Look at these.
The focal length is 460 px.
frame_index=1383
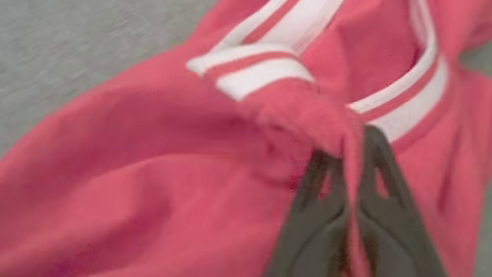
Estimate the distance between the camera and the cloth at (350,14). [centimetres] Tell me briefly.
Close to 15.6 cm.
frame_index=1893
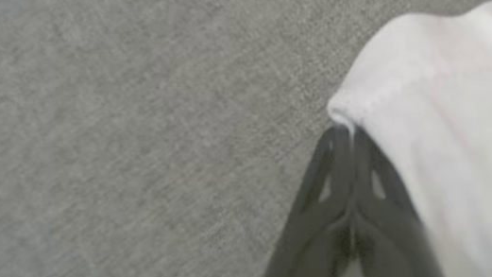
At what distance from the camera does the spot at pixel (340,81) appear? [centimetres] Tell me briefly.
Close to 9.7 cm.
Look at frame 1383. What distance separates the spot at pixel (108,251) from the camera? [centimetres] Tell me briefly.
Approximately 13.1 cm.
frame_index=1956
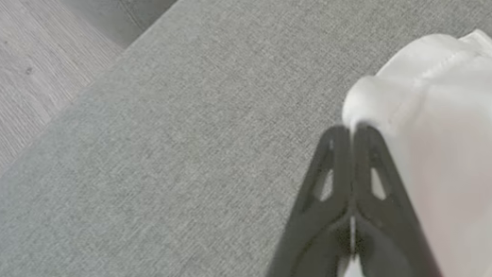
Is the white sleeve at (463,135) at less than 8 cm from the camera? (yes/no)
no
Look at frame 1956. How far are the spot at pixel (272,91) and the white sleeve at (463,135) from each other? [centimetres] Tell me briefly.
~8.8 cm
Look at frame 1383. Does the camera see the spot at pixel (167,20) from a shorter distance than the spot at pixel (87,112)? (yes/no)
no
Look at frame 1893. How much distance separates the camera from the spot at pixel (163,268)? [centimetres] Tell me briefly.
Around 10.3 cm.
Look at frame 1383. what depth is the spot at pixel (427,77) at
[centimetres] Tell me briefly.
Approximately 14.8 cm.
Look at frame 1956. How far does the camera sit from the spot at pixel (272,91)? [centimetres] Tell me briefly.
Looks like 21.1 cm.
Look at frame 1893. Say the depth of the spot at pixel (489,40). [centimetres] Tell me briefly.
Roughly 8.9 cm.
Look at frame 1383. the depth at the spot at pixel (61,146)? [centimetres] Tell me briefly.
The depth is 13.8 cm.
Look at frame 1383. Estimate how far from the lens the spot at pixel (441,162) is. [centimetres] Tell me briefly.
Roughly 14.1 cm from the viewpoint.
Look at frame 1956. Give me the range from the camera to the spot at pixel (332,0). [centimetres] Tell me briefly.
Close to 21.5 cm.
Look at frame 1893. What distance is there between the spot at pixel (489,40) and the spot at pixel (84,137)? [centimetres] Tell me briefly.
About 9.2 cm apart.
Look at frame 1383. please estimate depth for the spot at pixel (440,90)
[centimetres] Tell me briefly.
Around 14.8 cm.
